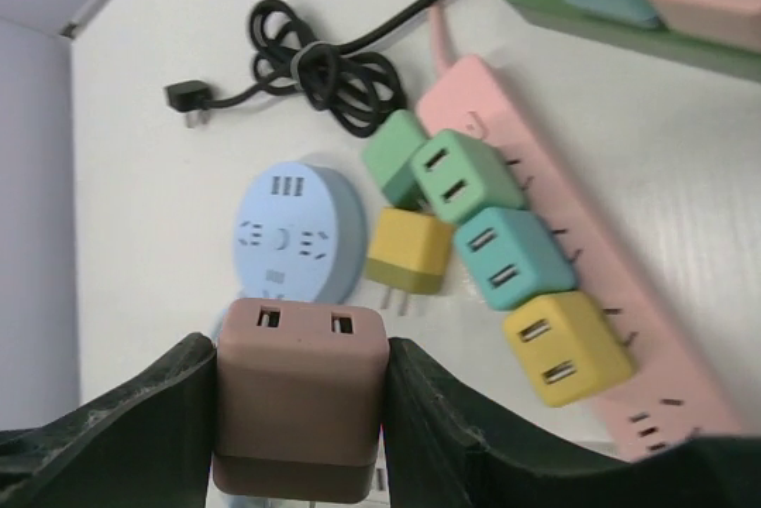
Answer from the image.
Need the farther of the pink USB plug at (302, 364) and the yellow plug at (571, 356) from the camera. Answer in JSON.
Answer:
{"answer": "yellow plug"}
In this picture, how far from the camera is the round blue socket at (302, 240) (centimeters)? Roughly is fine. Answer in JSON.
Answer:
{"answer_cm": 37}
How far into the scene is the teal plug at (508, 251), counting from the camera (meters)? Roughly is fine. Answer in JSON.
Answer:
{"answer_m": 0.22}
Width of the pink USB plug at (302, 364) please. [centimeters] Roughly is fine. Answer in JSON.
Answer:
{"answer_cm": 4}
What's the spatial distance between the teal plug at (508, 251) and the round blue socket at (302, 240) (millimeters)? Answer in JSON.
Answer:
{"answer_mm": 172}
